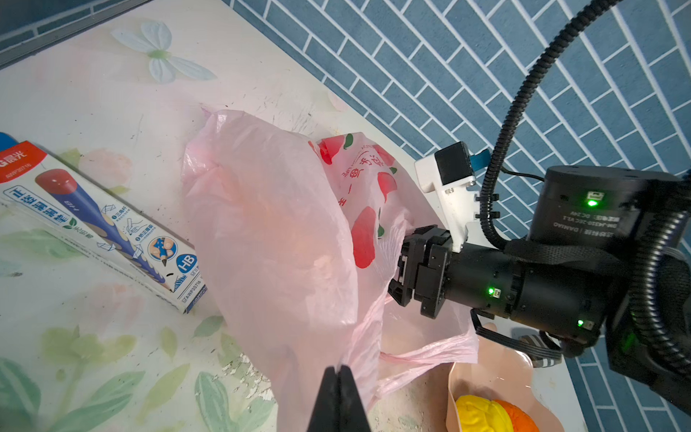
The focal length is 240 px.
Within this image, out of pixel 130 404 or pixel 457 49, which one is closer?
pixel 130 404

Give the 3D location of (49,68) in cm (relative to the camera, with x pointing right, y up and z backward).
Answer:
(-30.6, 14.3, -25.2)

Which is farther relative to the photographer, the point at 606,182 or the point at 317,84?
the point at 317,84

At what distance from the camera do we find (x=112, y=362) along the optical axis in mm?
179

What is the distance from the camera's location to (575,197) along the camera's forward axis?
0.485ft

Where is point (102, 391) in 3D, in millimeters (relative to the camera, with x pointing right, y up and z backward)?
(-182, -122, -169)

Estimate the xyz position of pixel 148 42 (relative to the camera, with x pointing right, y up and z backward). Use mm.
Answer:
(-269, 221, -340)

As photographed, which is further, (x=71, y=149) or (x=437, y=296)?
(x=71, y=149)

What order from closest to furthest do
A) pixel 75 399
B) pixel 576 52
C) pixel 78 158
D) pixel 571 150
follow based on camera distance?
pixel 75 399
pixel 78 158
pixel 576 52
pixel 571 150

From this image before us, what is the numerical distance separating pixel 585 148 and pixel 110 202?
0.85 metres

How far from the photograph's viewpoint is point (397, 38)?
0.50 meters

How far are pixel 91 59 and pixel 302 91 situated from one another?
12.04 inches

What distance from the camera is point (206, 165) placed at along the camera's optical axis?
283mm

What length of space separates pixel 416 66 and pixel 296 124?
0.28 metres

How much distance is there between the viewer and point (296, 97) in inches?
18.87

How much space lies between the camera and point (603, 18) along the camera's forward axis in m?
0.43

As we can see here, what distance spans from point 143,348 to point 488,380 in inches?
18.66

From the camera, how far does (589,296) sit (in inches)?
6.03

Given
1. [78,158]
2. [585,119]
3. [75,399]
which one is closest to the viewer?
[75,399]

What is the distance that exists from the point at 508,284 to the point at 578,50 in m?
0.52

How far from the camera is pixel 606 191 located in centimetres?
13.9

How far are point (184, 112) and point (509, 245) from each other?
38.5 cm

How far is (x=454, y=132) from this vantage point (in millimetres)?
615
